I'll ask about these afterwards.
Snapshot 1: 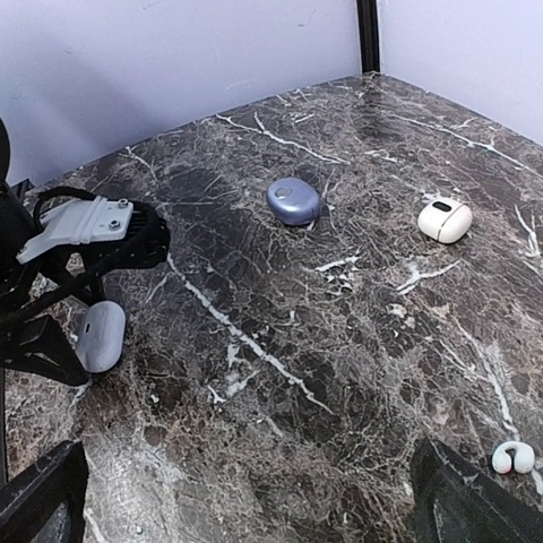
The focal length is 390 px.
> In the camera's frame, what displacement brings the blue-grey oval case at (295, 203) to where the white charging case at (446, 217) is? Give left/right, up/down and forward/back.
13 cm right, then 2 cm down, then 5 cm back.
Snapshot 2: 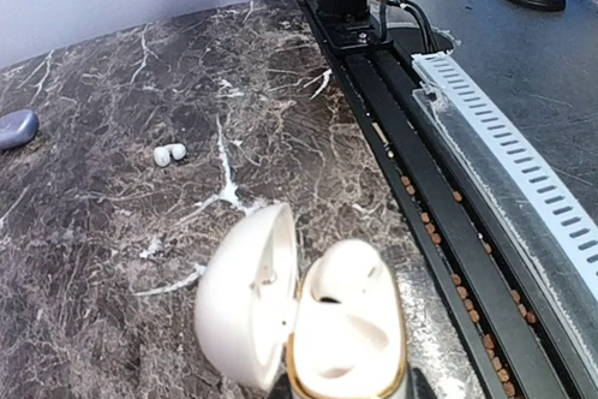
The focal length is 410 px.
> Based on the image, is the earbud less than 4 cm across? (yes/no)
Yes.
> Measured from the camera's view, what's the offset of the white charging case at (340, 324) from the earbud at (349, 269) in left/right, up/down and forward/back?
0 cm left, then 1 cm down, then 1 cm back.
